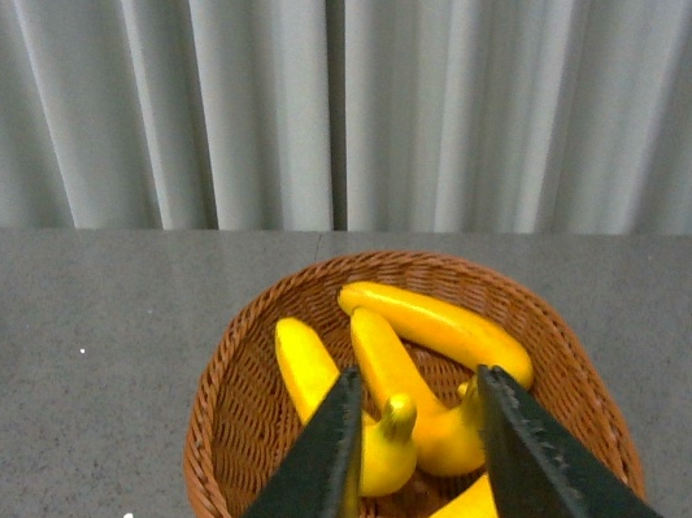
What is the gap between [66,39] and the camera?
0.579 meters

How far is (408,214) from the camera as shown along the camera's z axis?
0.694 meters

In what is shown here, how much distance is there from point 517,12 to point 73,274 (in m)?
0.575

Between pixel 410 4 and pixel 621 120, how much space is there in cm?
28.8

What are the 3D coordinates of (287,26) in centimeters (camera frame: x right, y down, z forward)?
(-6.4, -25.5, 57.0)

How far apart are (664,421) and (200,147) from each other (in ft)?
1.905

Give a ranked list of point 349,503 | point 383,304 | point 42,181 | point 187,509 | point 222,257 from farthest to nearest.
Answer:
point 42,181, point 222,257, point 383,304, point 187,509, point 349,503

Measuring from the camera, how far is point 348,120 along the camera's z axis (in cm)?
61.5

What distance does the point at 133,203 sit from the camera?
2.306ft

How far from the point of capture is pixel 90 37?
590mm

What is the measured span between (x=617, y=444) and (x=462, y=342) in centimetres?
13.7

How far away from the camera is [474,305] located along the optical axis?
17.65 inches

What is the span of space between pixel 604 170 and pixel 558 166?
0.065 meters

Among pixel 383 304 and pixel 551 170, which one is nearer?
pixel 383 304

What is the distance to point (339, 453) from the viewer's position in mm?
74

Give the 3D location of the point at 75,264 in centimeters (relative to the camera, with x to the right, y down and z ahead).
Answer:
(-31.4, 0.6, 60.8)

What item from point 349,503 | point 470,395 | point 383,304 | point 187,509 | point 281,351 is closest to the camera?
point 349,503

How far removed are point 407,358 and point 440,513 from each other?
125mm

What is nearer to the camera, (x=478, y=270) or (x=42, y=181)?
(x=478, y=270)

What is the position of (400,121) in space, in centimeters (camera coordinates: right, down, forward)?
(6.7, -16.8, 63.2)

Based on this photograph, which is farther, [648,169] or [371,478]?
[648,169]

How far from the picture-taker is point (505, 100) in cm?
62.0

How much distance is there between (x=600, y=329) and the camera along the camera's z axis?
48.2 cm
